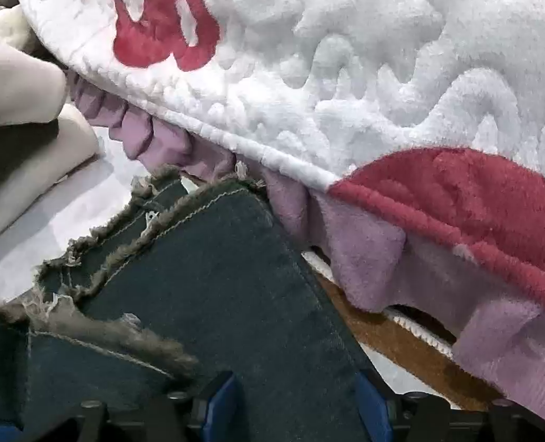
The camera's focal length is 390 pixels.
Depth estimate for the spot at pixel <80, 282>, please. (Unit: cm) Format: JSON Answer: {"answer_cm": 20.1}
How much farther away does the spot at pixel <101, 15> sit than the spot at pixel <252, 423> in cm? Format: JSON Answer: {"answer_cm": 21.9}
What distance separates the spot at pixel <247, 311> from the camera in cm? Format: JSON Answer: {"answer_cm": 17.2}
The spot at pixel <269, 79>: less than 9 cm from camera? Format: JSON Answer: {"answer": false}
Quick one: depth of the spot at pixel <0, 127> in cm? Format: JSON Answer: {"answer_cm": 23.7}
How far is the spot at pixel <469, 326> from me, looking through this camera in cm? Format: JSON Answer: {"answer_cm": 12.9}
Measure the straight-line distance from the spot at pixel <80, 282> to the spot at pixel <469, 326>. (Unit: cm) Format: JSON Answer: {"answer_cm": 19.6}
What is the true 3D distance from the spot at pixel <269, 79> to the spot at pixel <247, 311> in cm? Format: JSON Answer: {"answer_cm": 11.1}
